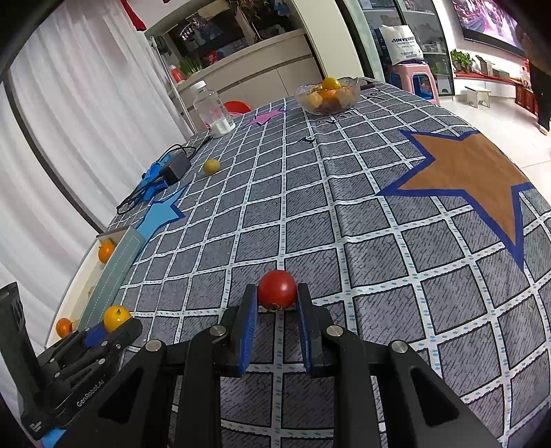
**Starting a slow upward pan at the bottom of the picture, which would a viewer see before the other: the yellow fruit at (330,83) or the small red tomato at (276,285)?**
the small red tomato

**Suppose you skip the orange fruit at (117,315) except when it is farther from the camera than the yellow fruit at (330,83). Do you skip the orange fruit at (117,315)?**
yes

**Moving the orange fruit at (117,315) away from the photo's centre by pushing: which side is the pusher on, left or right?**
right

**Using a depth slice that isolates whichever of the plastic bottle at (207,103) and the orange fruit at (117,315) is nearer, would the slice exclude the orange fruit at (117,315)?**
no

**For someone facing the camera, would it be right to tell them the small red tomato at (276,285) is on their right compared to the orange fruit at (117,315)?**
no

